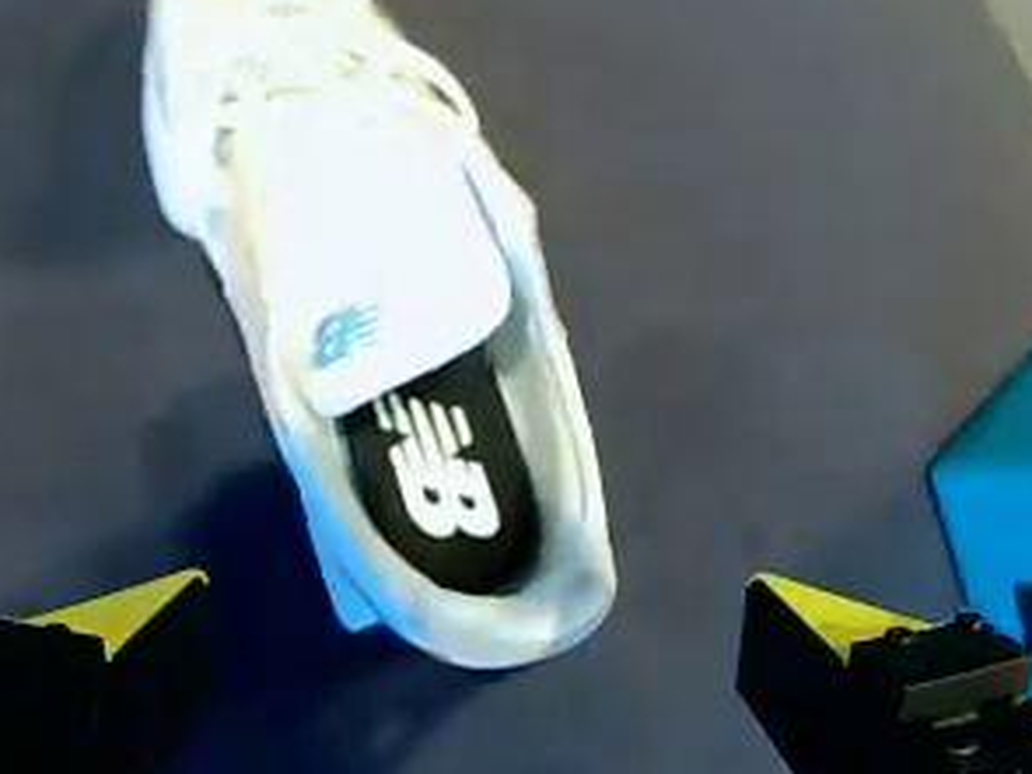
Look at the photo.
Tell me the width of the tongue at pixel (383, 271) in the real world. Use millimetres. The span of the tongue at pixel (383, 271) from edge to edge is 62 millimetres.
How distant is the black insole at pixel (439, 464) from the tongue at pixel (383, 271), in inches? Measured in 3D, the distance from the tongue at pixel (383, 271) to the black insole at pixel (439, 464) is 3.4 inches.
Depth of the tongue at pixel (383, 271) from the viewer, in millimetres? In camera coordinates, the tongue at pixel (383, 271) has a depth of 186 millimetres.
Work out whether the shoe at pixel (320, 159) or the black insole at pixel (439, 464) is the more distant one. Of the two, the shoe at pixel (320, 159) and the black insole at pixel (439, 464), the farther is the black insole.
